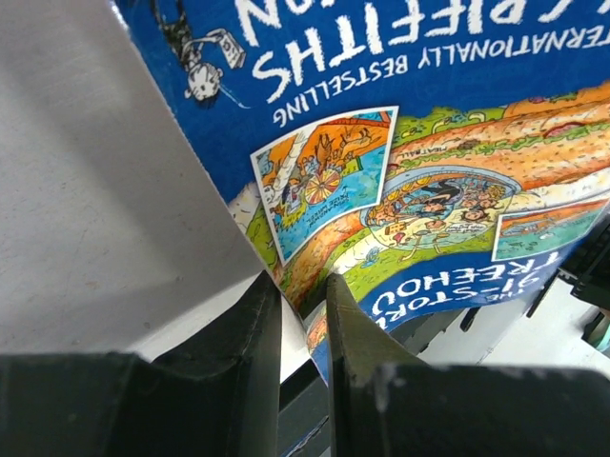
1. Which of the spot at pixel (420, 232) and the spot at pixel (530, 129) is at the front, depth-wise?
the spot at pixel (530, 129)
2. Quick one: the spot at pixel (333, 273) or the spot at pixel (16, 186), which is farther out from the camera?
the spot at pixel (333, 273)
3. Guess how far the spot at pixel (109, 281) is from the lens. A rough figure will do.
about 11 cm
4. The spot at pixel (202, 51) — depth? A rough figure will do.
about 7 cm
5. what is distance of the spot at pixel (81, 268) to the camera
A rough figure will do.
about 11 cm
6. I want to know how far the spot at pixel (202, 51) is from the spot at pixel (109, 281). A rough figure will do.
about 7 cm
